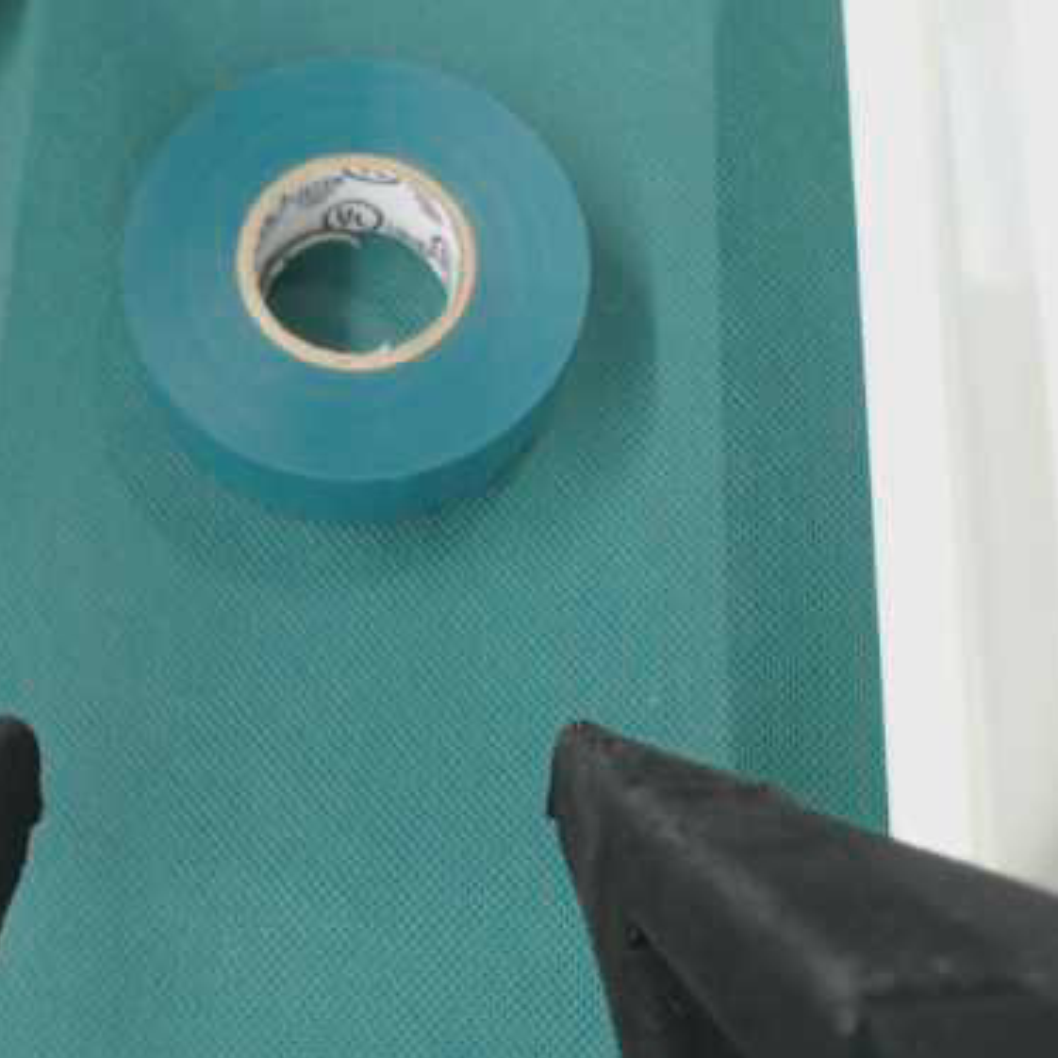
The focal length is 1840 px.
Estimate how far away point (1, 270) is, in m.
0.302
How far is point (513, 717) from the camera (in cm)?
28.2
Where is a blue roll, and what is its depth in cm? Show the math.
Pixel: (315, 154)
Edge pixels: (125, 289), (586, 289)
Size in the image = 586 - 125 = 461 px
Physical size ≈ 7.0 cm
Distance = focal length · physical size / size in the image = 1840 · 7.0 / 461 = 27.9 cm
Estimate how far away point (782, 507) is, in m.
0.291
